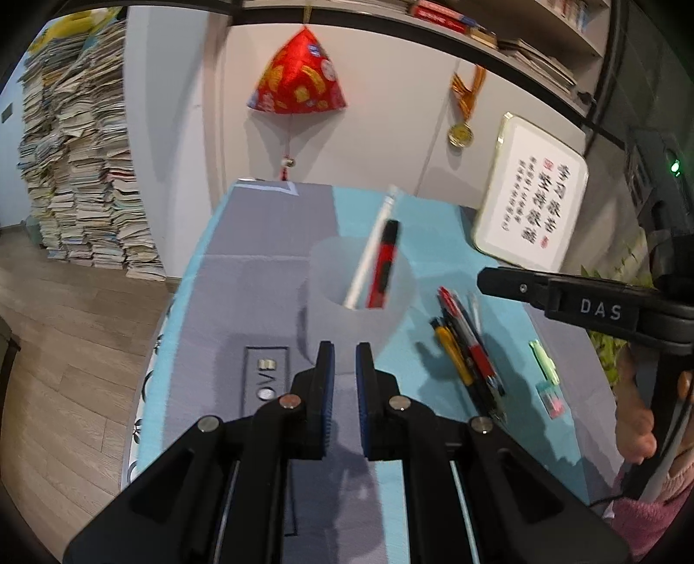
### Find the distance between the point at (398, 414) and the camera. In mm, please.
Approx. 74 mm.

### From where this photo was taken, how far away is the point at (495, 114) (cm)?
Approx. 50.4 cm.

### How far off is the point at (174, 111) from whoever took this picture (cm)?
Approx. 40.3 cm.

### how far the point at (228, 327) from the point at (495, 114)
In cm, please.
Approx. 73.5 cm.

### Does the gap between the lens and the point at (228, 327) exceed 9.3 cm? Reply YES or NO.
YES.

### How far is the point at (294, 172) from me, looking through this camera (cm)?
Approx. 62.4 cm.

